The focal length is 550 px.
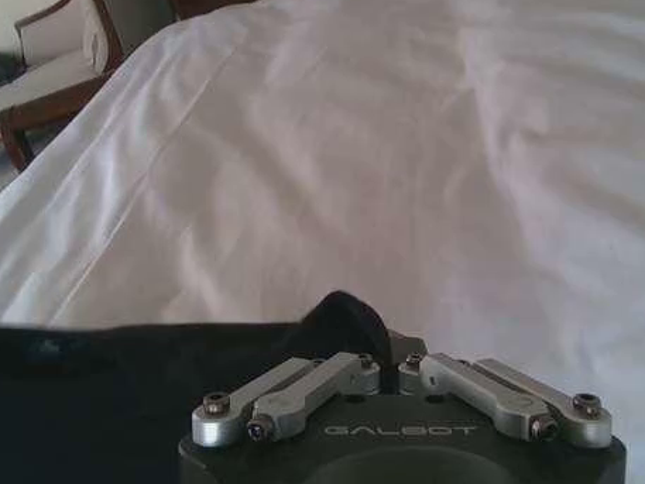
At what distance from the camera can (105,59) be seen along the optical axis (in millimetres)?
2692

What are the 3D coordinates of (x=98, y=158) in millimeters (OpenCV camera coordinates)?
(-316, -118, 792)

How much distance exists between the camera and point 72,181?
0.764 meters

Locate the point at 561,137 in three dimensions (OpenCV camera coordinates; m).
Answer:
(0.189, -0.083, 0.424)

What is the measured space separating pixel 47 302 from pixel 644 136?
51.9cm

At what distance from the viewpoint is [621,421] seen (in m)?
0.255

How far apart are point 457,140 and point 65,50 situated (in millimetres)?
3420

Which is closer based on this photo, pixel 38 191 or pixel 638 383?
pixel 638 383

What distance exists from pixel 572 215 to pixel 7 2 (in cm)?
383.1

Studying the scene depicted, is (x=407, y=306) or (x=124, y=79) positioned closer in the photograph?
(x=407, y=306)

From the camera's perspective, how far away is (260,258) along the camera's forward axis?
45.1 centimetres

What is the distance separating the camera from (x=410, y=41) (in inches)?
27.87

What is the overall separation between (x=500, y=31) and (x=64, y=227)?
0.545 m

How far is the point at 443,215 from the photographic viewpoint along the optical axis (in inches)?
16.20

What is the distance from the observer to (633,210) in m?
0.340

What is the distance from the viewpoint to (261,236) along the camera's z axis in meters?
0.476

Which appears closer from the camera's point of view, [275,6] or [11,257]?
[11,257]
